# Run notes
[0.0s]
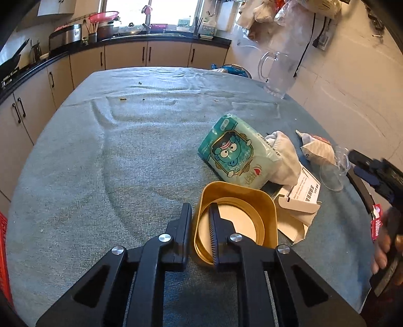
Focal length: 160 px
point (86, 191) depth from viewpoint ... 11.7 centimeters
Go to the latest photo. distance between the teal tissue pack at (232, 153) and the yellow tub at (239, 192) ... 4.1 centimeters
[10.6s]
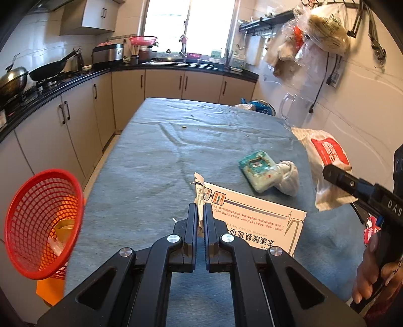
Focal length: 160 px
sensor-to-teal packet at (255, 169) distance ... 26.5 centimeters
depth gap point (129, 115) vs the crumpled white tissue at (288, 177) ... 121.4 centimeters
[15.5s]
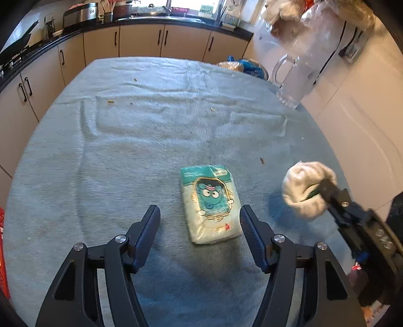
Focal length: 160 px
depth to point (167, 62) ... 33.8 centimeters
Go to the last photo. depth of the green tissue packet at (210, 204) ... 13.8 centimeters
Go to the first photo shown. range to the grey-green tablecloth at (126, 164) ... 14.8 centimeters
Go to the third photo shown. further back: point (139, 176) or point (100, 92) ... point (100, 92)
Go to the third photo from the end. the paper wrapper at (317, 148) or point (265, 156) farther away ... the paper wrapper at (317, 148)
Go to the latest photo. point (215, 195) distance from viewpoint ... 14.4 centimeters
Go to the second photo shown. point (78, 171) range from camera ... 86.9 centimeters
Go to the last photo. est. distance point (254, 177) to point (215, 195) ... 8.4 centimeters
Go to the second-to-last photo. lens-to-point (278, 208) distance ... 12.9 centimeters
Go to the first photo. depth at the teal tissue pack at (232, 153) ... 14.8 centimeters
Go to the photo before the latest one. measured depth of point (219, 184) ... 25.7 centimeters
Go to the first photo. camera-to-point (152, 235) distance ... 10.9 centimeters
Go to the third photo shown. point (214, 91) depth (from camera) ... 29.7 centimeters
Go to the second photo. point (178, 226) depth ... 9.3 centimeters
